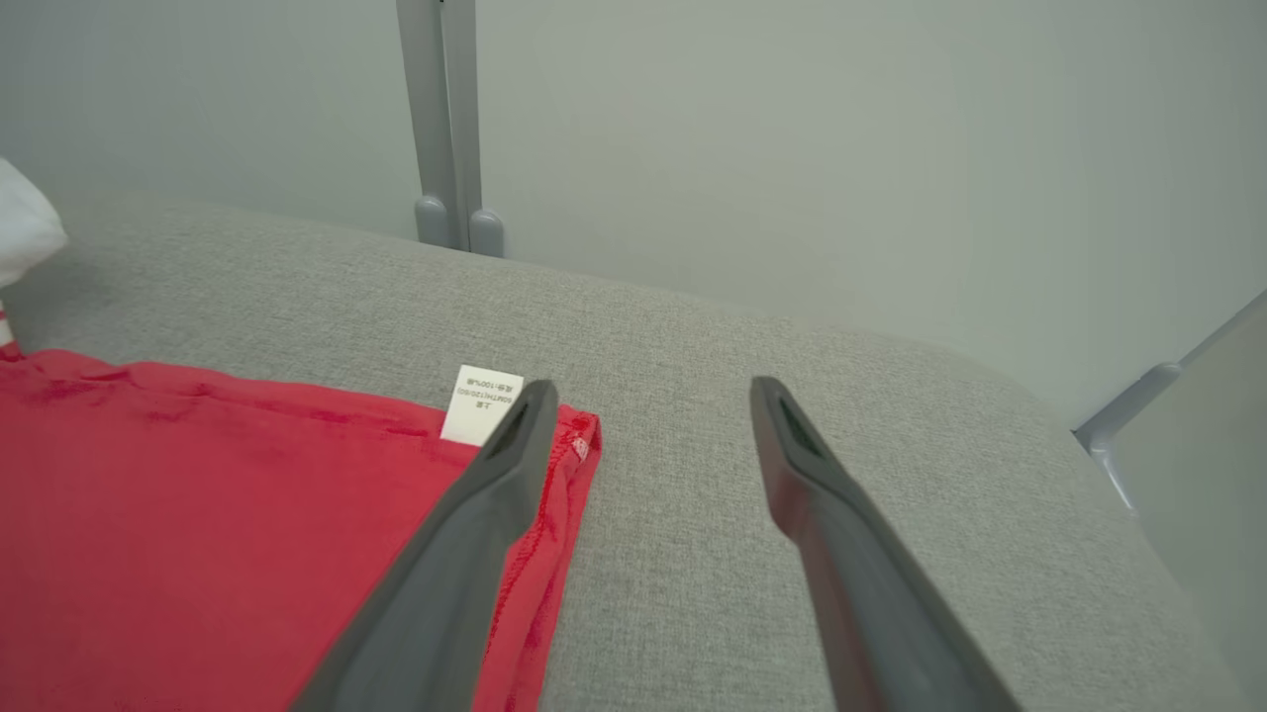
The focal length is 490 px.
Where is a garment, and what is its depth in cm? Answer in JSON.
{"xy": [218, 497], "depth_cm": 16.5}
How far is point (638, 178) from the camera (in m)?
0.543
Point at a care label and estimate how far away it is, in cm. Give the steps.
Pixel: (486, 392)
Edges: (471, 444), (493, 371)
Apparent size = sqrt((493 - 471)^2 + (444 - 371)^2) = 76 px
Real size: about 3.1 cm
Distance = focal length * real size / apparent size = 490 * 3.1 / 76 = 20.0 cm
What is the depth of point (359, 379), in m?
0.217
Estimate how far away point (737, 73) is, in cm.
46.3
